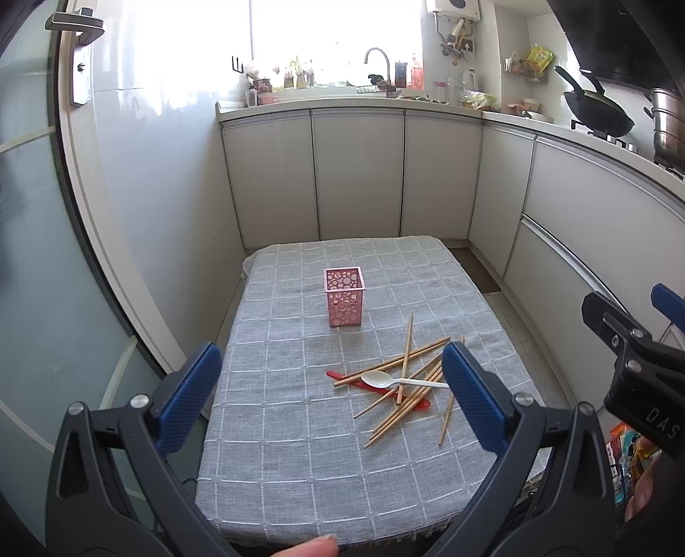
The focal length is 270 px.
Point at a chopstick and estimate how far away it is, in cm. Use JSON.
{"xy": [407, 345], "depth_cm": 46.1}
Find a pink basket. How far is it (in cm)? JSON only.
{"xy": [348, 306], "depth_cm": 50.0}
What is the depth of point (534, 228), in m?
0.728
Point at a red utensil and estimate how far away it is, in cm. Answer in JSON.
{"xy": [424, 405], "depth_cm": 36.1}
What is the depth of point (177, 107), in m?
0.595
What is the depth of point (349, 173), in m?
1.071
